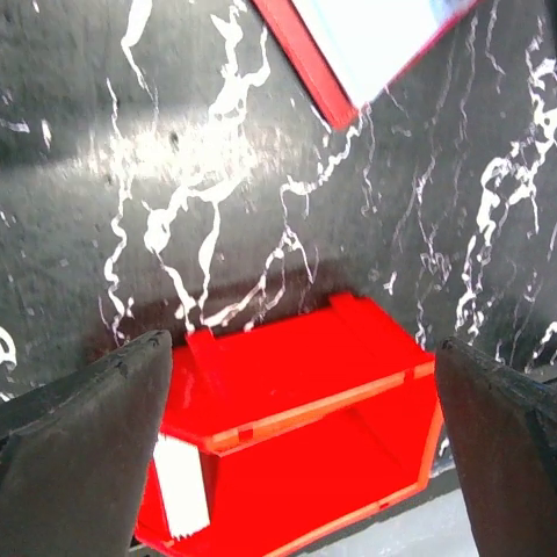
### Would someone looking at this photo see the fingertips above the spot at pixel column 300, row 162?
No.

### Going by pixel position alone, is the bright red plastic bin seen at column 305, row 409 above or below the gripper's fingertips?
Below.

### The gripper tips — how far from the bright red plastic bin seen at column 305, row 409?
About 91 mm.

